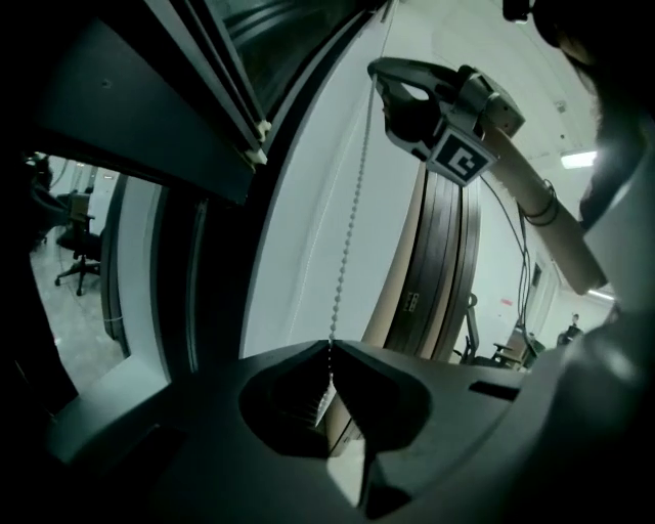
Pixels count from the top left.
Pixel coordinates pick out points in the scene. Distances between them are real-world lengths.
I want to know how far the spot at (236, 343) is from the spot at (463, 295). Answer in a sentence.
The Euclidean distance from the spot at (236, 343) to the spot at (463, 295) measures 79.6 cm.
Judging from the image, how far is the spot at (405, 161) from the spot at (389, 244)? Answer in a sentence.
The spot at (389, 244) lies at a distance from the spot at (405, 161) of about 18.4 cm.
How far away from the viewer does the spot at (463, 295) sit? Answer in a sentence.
Along the camera's viewing axis, the spot at (463, 295) is 51.5 cm out.
